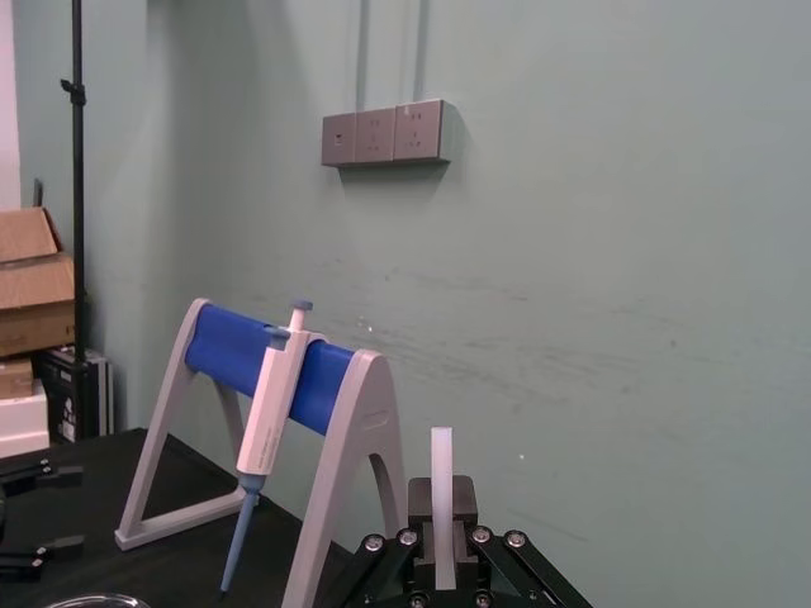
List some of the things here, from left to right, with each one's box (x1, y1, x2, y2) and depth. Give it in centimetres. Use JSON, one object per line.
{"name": "cardboard box", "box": [0, 209, 73, 357], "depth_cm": 157.1}
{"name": "cardboard box", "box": [0, 358, 33, 399], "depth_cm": 151.7}
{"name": "white box", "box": [0, 381, 49, 457], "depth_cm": 150.2}
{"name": "black box", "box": [33, 347, 115, 442], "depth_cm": 120.0}
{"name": "blue pipette stand", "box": [115, 299, 407, 608], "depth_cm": 37.3}
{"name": "grey wall socket", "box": [322, 100, 459, 167], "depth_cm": 75.9}

